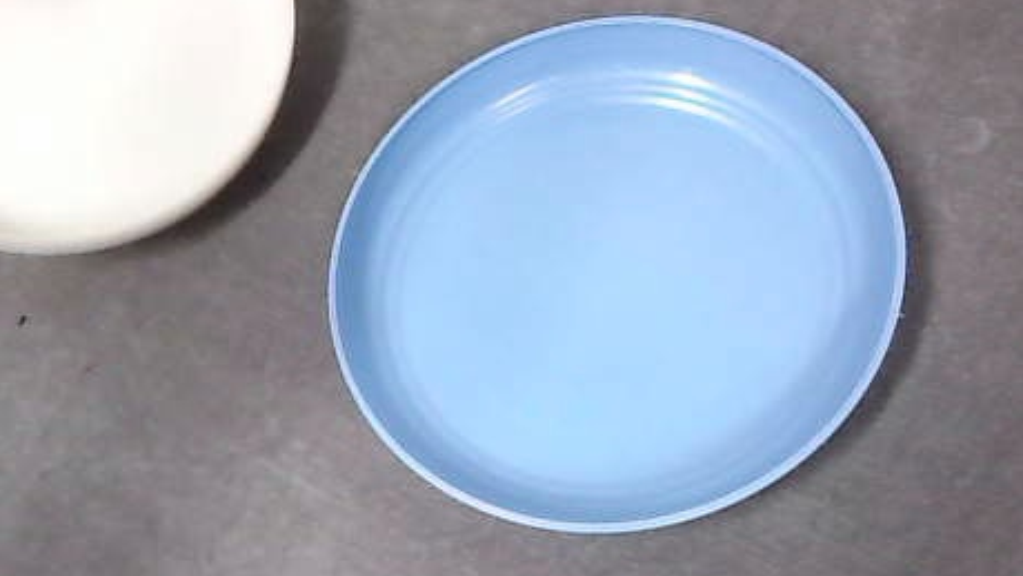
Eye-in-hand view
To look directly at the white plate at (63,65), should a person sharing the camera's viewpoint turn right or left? Left
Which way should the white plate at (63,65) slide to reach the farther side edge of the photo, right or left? Right
